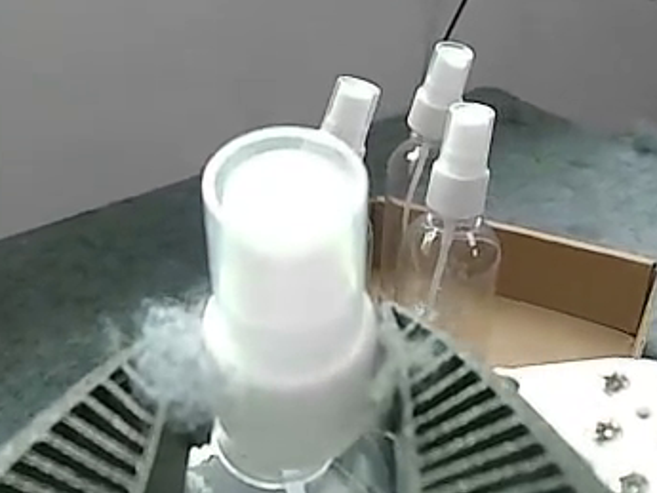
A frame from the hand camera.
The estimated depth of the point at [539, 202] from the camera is 59.4 centimetres.
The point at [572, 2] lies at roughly 85.7 centimetres from the camera.
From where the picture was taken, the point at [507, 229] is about 46.4 centimetres away.
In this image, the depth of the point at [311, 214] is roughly 10.0 centimetres.
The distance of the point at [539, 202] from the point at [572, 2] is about 35.1 centimetres.
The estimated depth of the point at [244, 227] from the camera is 10.2 centimetres.
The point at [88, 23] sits 50.0 centimetres from the camera.
